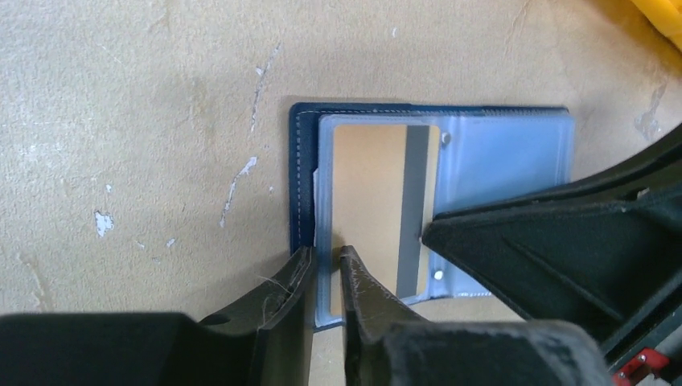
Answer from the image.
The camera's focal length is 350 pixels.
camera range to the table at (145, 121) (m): 0.12
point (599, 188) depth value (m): 0.14
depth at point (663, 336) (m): 0.12
